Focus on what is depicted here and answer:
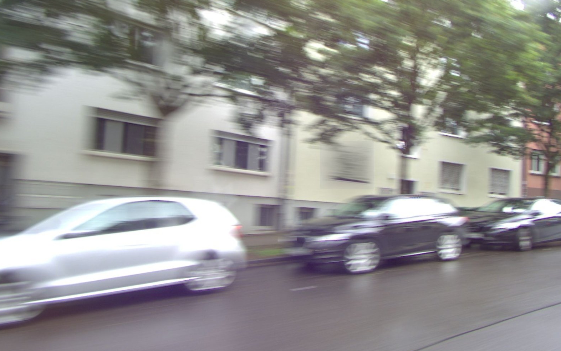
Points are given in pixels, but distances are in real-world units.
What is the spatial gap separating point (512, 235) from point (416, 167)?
8118 mm

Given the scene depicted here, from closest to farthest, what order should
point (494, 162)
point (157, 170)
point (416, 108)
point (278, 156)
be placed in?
1. point (157, 170)
2. point (278, 156)
3. point (416, 108)
4. point (494, 162)

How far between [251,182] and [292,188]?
6.04 ft

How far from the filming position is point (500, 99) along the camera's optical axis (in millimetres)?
11274

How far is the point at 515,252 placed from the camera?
8.74m

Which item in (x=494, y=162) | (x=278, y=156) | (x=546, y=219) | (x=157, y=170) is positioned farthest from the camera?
(x=494, y=162)

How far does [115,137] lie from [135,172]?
1.16m

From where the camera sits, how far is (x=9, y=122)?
29.8ft

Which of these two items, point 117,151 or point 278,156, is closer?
point 117,151

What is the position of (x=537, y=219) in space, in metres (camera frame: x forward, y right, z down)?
(10.04, 7.24, 1.18)

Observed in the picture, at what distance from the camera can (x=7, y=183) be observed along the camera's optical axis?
9229 mm

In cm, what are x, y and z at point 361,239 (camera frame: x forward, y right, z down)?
(667, 153, 116)

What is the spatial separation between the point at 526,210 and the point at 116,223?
10.5 metres

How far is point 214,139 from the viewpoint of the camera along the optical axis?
13.1 meters

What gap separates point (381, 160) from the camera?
16.4m

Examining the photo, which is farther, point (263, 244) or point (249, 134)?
point (249, 134)

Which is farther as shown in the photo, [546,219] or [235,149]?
[235,149]

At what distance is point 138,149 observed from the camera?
11149 mm

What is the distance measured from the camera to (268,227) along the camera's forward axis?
547 inches

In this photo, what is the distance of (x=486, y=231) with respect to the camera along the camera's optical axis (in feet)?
31.5

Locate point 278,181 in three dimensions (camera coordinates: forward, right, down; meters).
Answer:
(14.23, -0.07, 0.23)

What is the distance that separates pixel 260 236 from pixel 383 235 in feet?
18.6

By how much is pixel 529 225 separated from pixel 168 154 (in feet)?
35.8
